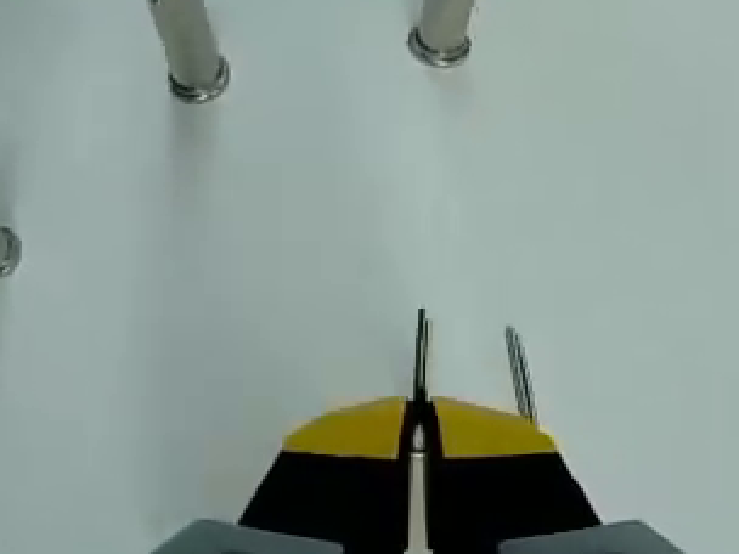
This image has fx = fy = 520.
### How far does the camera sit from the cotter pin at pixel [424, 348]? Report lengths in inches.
6.3in

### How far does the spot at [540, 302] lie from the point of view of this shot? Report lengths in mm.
169mm

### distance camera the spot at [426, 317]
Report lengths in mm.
165mm

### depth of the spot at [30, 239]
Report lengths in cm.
16.2cm

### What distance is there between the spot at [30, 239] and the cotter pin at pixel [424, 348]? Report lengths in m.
0.146m

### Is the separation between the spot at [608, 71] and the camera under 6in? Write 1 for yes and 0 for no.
0

